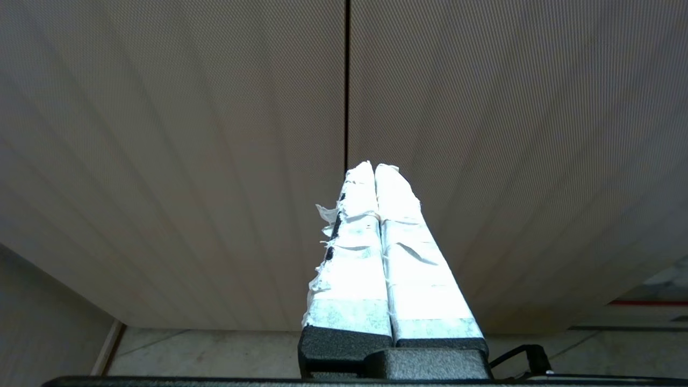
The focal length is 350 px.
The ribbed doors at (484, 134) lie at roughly 10.7 in from the camera.
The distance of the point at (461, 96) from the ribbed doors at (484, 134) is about 1.7 in.
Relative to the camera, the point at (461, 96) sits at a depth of 9.6 in.
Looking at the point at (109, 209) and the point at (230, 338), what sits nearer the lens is the point at (109, 209).
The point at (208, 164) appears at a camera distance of 12.0 in.
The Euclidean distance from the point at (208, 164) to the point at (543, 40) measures 10.4 in.
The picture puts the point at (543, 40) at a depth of 8.3 in.
